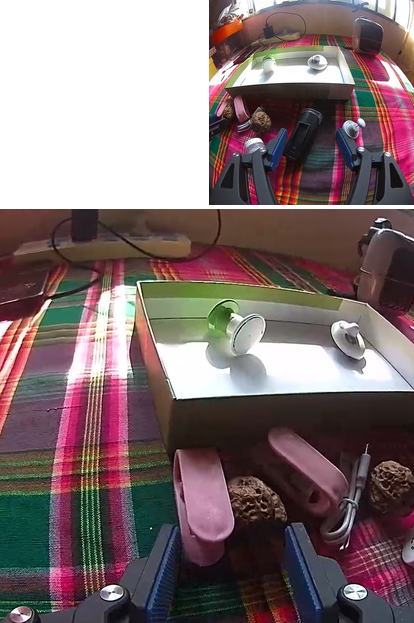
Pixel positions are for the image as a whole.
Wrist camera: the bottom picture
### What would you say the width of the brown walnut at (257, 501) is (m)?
0.021

